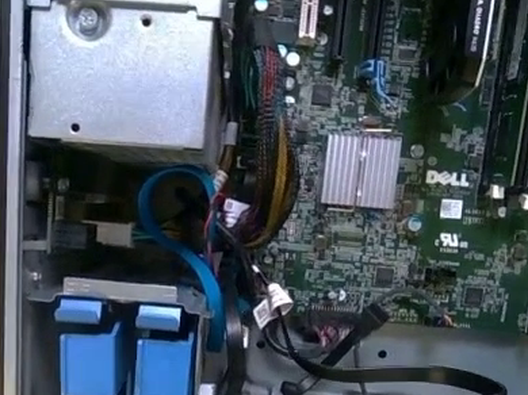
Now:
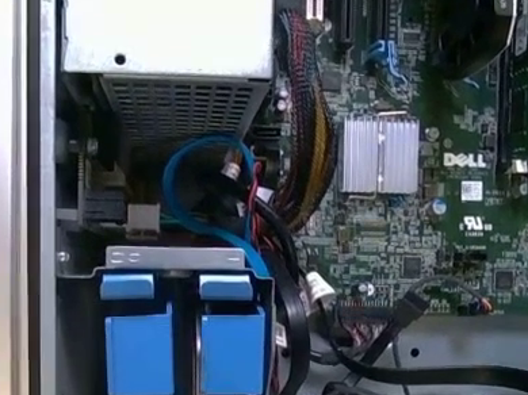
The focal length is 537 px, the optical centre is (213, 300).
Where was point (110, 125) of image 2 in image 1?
[86, 157]
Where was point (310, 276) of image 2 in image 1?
[271, 287]
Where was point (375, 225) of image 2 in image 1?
[352, 235]
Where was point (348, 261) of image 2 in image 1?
[323, 268]
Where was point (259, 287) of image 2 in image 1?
[188, 319]
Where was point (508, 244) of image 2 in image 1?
[482, 262]
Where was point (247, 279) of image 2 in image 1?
[177, 312]
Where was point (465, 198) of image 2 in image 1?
[443, 215]
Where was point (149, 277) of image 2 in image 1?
[97, 306]
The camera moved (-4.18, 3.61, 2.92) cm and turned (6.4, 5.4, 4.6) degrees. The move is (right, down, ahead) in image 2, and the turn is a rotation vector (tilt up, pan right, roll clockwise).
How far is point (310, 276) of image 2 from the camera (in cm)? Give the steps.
Same point in image 1: (271, 287)
Lens distortion: small
Corrected for the turn = (271, 287) rotated by (-6.4, -5.4, -4.6) degrees = (221, 344)
Disparity in x = 221 − 310 = -89 px
Pixels from centre = 221 − 213 = 8 px
Depth = (focal length × move right − pixels from centre × move ahead) ÷ disparity = (537 × (-4.18) − 8 × 2.92) ÷ (-89) = (-2244.66 − 23.36) ÷ (-89) = -2268.02 ÷ (-89) = 25.5 cm
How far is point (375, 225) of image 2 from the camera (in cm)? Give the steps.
Same point in image 1: (352, 235)
Lens distortion: small
Corrected for the turn = (352, 235) rotated by (-6.4, -5.4, -4.6) degrees = (295, 287)
Disparity in x = 295 − 375 = -80 px
Pixels from centre = 295 − 213 = 82 px
Depth = (focal length × move right − pixels from centre × move ahead) ÷ disparity = (537 × (-4.18) − 82 × 2.92) ÷ (-80) = (-2244.66 − 239.44) ÷ (-80) = -2484.1 ÷ (-80) = 31.1 cm
